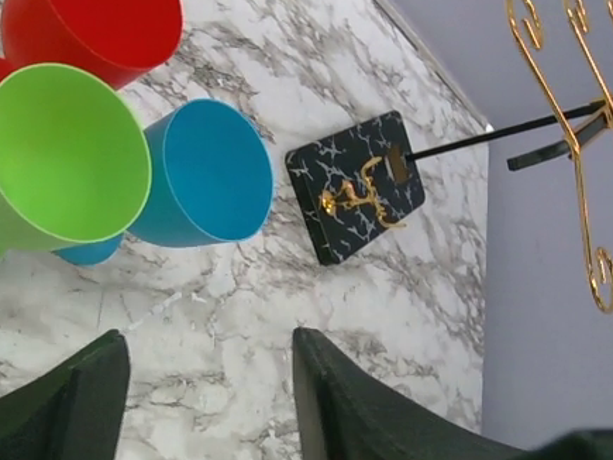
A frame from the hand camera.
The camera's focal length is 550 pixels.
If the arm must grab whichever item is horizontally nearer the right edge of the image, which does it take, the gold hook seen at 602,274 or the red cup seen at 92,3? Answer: the gold hook
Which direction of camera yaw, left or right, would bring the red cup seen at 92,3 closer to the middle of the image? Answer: left
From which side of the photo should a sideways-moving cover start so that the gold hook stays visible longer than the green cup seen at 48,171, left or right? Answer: left
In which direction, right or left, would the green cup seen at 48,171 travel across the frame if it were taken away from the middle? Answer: left
